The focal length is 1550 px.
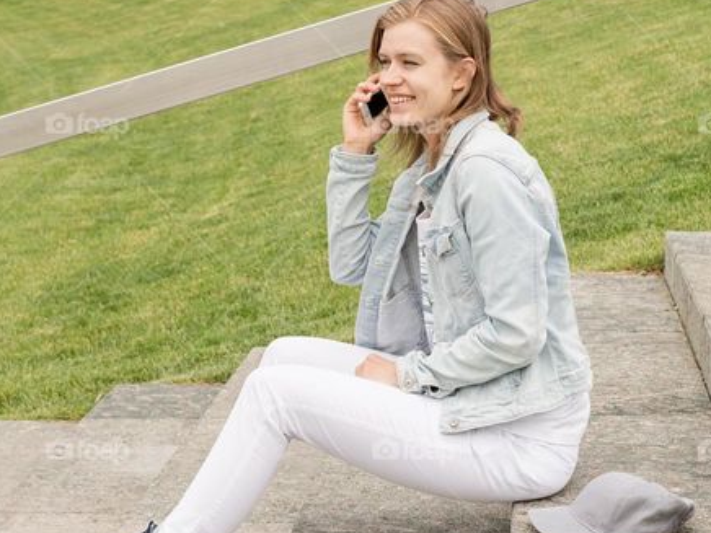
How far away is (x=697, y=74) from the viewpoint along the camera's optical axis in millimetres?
10086

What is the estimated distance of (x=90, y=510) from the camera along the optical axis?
4742 millimetres

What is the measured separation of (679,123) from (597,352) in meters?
4.60

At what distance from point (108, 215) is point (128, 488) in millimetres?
5564

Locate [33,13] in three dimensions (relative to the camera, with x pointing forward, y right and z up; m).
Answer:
(21.77, -4.55, 3.57)

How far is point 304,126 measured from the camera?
11895mm

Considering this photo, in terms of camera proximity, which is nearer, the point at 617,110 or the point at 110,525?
the point at 110,525

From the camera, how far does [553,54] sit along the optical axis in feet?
40.1

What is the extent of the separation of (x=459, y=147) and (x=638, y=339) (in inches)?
68.3

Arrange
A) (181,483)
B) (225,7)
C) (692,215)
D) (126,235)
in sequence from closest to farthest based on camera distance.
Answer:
1. (181,483)
2. (692,215)
3. (126,235)
4. (225,7)

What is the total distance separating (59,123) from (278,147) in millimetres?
7645

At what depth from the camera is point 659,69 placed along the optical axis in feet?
34.7

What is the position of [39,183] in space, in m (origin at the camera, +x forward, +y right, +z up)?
(11.86, -2.41, 0.64)

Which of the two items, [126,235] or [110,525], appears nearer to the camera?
[110,525]

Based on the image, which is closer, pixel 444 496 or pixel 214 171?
pixel 444 496

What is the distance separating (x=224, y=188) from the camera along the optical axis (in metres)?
10.5

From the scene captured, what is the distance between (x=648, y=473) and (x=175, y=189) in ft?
24.7

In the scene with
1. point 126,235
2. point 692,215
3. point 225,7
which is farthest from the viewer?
point 225,7

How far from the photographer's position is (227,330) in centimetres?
735

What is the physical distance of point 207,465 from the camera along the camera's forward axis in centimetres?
336

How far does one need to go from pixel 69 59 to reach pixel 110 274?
9.67 metres

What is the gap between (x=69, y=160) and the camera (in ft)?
41.0

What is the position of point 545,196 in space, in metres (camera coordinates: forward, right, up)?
(3.30, 0.41, 0.15)
